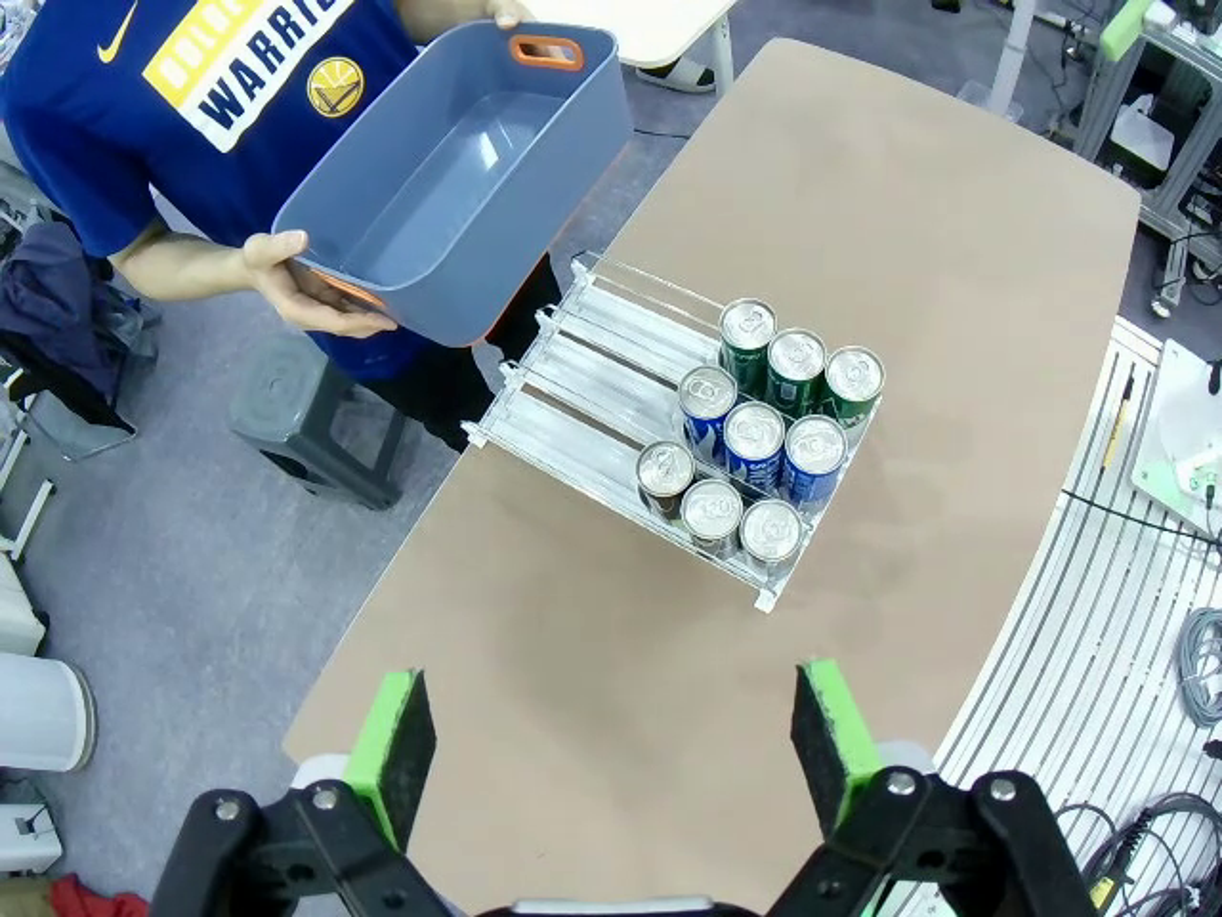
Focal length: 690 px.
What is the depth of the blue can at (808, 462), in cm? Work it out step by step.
Physical span ≈ 4.6 cm
Opposite edges: (785, 460), (840, 466)
Span in the image = sqrt((840 - 785)^2 + (466 - 460)^2) = 55 px
Depth = focal length * physical span / span in the image = 690 * 4.6 / 55 = 57.7 cm
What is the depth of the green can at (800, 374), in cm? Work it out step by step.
Physical span ≈ 4.5 cm
Opposite edges: (769, 373), (820, 375)
Span in the image = sqrt((820 - 769)^2 + (375 - 373)^2) = 51 px
Depth = focal length * physical span / span in the image = 690 * 4.5 / 51 = 60.9 cm
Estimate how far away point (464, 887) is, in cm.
61.9
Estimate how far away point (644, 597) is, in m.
0.68
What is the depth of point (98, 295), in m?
1.80
